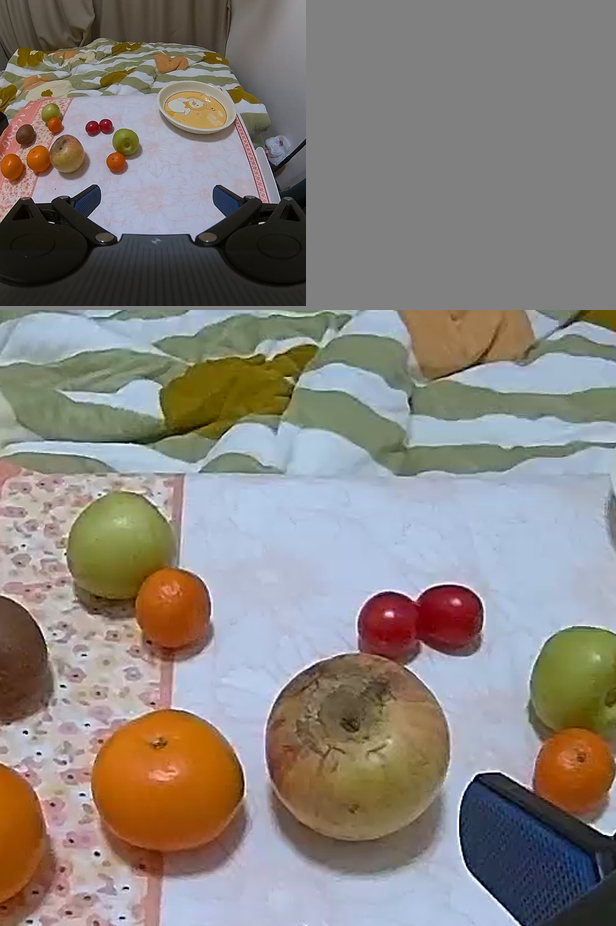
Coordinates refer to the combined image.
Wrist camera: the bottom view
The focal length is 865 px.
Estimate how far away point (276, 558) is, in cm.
46.2
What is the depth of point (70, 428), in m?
0.883
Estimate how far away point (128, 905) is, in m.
0.314
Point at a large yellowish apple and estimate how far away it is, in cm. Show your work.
Pixel: (354, 745)
Opposite edges: (358, 653), (358, 842)
Size in the image = 842 − 653 = 189 px
Real size ≈ 7.2 cm
Distance = focal length × real size ÷ size in the image = 865 × 7.2 ÷ 189 = 33.0 cm
